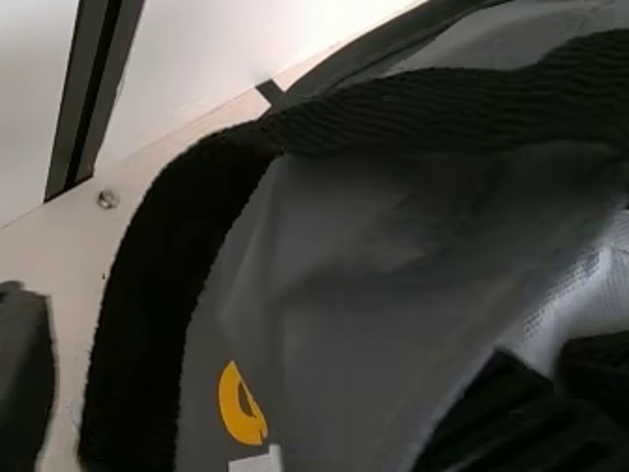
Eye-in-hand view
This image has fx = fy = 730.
**Question:** Depth-wise, the point at (182, 113) or the point at (128, 45): which comes first?
**Answer:** The point at (128, 45).

**Question:** Find the distance between the point at (195, 96) and the camera. Roughly is fine.
**Answer:** 485 mm.

**Question:** how far away is the point at (182, 113) from the point at (128, 45)
Roughly is fine.
**Answer:** 127 mm.

**Question:** Depth of the point at (240, 2) from the viewer? Roughly is fine.
**Answer:** 425 mm.

